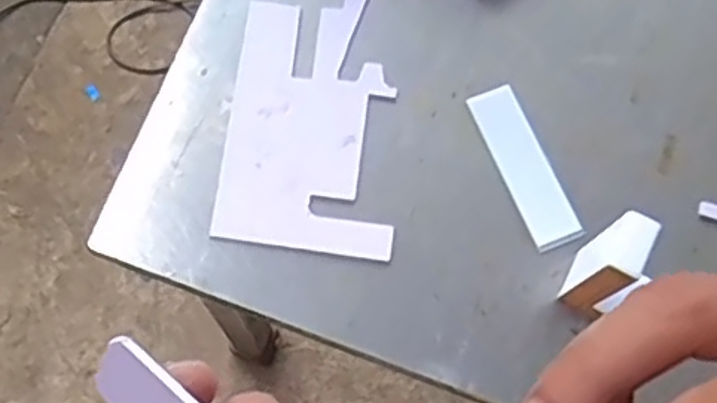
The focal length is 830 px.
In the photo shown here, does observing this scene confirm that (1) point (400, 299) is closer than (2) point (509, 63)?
Yes

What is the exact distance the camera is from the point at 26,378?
136.5 cm

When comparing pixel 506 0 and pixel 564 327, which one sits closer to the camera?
pixel 564 327

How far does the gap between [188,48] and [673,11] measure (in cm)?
41.7

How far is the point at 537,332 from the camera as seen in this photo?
0.65m

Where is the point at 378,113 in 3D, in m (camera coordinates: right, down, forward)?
(0.016, -0.072, 0.687)

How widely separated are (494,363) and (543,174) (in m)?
0.16

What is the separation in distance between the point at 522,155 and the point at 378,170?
4.67 inches

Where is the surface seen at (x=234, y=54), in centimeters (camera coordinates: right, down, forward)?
(-10.5, -12.4, 69.9)

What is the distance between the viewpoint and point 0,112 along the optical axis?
151.3 centimetres

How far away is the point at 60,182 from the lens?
58.03 inches

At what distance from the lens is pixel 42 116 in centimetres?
151.4

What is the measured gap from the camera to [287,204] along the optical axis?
2.158 feet

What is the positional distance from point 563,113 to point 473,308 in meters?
0.18

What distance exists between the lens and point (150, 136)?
0.67 metres

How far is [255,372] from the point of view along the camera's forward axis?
1412 millimetres

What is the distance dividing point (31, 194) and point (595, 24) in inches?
43.04

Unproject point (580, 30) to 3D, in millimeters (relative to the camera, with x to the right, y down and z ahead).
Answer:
(189, -146, 724)

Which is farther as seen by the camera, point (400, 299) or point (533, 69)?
point (533, 69)

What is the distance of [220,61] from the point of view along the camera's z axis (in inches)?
27.41

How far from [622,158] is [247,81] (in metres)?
0.31
